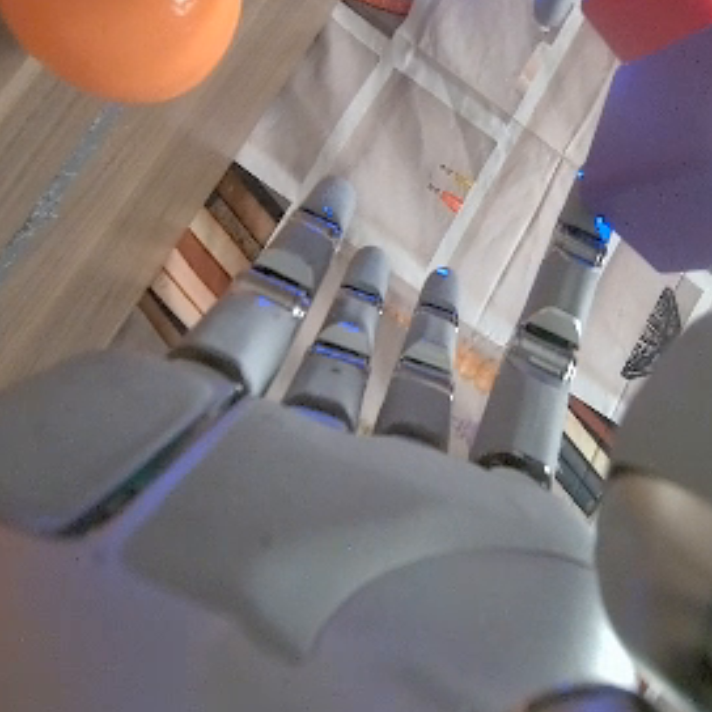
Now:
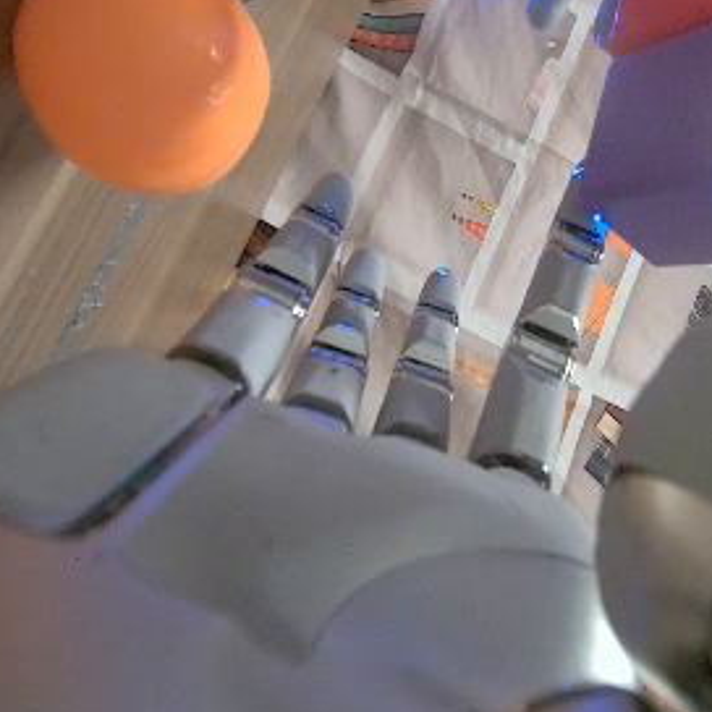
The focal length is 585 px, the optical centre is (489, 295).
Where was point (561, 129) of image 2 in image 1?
[546, 114]
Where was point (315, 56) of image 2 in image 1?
[305, 3]
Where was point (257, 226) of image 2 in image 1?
[231, 167]
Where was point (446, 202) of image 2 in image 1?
[424, 171]
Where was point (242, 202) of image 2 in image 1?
[214, 140]
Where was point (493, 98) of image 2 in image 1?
[482, 74]
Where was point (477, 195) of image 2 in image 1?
[456, 168]
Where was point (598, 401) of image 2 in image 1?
hidden
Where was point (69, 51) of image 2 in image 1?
out of view
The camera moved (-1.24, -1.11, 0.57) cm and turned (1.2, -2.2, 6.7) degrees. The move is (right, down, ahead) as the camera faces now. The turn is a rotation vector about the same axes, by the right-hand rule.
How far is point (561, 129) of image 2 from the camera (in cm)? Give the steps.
Match in image 1: (546, 114)
Lens distortion: small, but non-square pixels can throw off triangulation
Estimated depth ≈ 64.2 cm
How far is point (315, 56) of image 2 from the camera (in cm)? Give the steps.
Match in image 1: (305, 3)
Lens distortion: small, but non-square pixels can throw off triangulation
Estimated depth ≈ 52.3 cm
